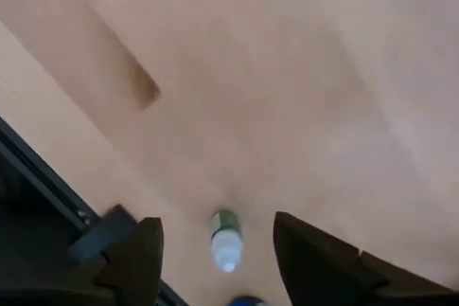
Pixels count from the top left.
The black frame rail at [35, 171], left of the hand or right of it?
left
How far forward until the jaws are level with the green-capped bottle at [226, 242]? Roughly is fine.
about 6 cm
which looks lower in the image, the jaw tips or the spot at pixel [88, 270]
the spot at pixel [88, 270]
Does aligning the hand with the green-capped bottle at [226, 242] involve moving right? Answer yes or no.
yes
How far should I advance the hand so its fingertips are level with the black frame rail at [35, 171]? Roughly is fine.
about 9 cm
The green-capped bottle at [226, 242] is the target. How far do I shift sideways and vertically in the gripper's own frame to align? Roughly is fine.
right 1 cm, then down 4 cm
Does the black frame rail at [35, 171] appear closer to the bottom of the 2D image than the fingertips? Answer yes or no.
no
